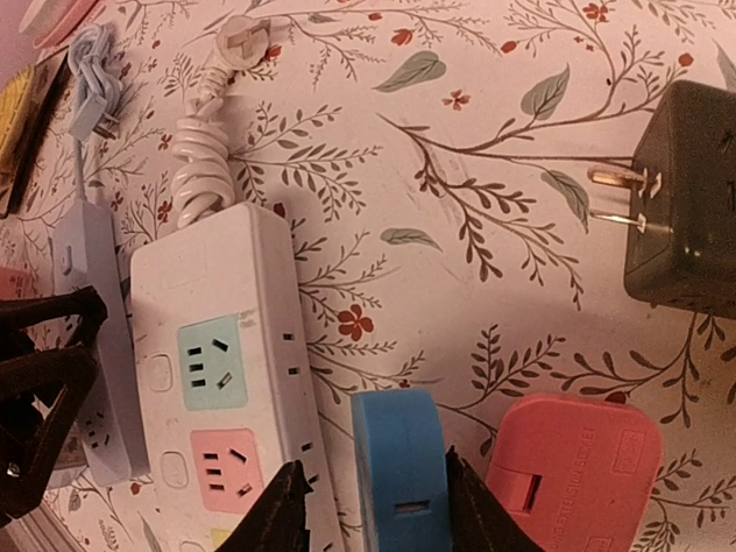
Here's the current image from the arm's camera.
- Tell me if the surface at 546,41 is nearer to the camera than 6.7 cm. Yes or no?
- no
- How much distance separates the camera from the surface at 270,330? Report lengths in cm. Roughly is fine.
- approx. 14 cm
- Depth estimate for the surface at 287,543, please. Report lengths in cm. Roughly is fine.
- approx. 7 cm
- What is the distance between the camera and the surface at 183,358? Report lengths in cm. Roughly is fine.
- approx. 15 cm
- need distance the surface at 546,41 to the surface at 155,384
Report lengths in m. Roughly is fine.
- approx. 0.23 m
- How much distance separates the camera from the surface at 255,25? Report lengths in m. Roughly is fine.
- approx. 0.19 m
